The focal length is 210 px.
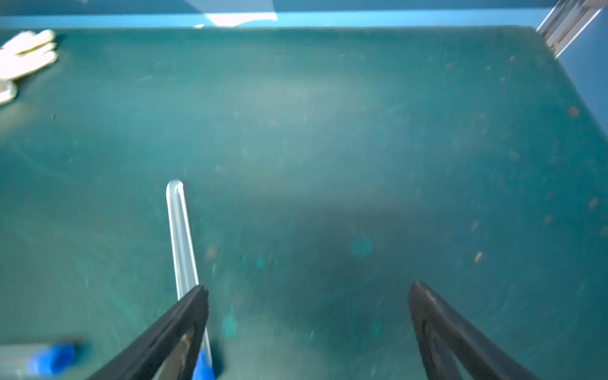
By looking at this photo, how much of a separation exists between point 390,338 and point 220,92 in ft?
1.01

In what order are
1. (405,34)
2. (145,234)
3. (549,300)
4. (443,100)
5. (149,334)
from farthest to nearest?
(405,34) > (443,100) > (145,234) > (549,300) > (149,334)

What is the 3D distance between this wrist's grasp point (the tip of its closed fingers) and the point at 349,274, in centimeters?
8.8

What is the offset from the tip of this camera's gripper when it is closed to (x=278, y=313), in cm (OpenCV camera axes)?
(-2.0, 4.7, 6.8)

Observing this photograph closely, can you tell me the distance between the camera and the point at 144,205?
0.22 metres

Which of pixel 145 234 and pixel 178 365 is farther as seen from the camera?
pixel 145 234

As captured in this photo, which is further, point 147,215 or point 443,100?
point 443,100

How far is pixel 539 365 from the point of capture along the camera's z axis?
0.455 ft

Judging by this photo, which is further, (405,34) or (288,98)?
(405,34)

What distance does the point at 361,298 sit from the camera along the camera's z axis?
0.540 ft

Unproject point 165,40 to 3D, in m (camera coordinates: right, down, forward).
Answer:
(-0.240, -0.219, 0.366)

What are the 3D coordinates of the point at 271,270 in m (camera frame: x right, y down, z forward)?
(-0.028, 0.072, 0.179)

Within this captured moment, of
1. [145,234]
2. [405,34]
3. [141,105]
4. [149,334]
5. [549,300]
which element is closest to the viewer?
[149,334]

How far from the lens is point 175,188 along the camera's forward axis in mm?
221

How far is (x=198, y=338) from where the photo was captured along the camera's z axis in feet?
0.29

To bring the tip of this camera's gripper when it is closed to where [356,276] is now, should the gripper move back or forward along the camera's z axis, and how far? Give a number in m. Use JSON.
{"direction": "forward", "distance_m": 0.076}

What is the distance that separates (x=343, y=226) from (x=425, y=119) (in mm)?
153

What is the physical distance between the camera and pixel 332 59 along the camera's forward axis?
0.31 meters

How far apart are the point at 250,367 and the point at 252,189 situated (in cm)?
13.1

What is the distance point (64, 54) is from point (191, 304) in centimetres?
52.7

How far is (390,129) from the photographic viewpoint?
9.37 inches

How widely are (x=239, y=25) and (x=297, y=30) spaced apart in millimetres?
109

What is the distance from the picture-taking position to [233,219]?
203mm

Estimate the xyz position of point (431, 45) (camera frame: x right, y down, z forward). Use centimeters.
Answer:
(18.3, -17.7, 30.7)

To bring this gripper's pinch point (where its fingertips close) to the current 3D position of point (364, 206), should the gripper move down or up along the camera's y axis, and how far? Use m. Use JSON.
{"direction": "up", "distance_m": 0.026}

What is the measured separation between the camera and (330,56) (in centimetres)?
31.1

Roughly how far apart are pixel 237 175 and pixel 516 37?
422 millimetres
